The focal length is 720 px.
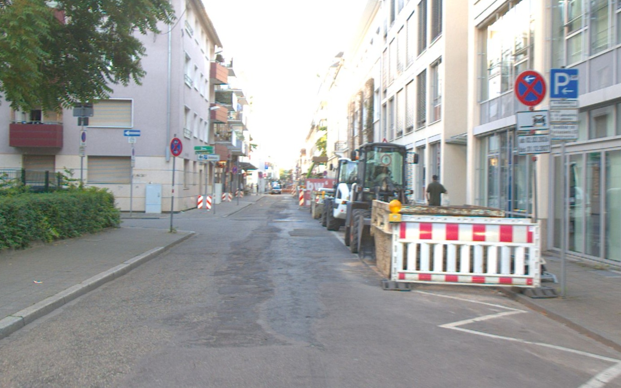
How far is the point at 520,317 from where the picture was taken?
8465 mm

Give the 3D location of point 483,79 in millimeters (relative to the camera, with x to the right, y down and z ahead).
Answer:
(5604, -3513, 23121)

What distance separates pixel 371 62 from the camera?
177 feet

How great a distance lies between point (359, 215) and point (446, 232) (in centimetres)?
621

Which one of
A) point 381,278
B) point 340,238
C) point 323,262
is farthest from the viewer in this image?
point 340,238

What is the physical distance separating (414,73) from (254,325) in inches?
1096

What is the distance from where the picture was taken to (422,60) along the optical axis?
32358 millimetres

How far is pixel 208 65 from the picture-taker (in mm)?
49893

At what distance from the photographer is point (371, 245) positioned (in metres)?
15.8

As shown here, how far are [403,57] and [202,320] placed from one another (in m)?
31.5

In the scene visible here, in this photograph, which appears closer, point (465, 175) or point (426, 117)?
point (465, 175)

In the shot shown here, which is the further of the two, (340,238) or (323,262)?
(340,238)

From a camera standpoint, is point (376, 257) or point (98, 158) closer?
point (376, 257)

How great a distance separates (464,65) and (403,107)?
34.3 feet

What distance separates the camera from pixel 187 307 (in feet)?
29.1

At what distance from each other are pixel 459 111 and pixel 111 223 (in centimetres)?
1336

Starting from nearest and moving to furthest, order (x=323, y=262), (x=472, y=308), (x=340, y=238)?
(x=472, y=308) → (x=323, y=262) → (x=340, y=238)

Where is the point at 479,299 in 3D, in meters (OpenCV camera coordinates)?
(2.31, 1.37, 9.83)

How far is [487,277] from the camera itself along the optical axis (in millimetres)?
10780

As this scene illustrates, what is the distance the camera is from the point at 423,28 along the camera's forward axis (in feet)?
108

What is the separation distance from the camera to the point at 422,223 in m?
11.0

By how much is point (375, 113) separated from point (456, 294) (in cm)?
4070

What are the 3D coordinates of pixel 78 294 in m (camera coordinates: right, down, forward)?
(-3.36, 1.39, 10.65)
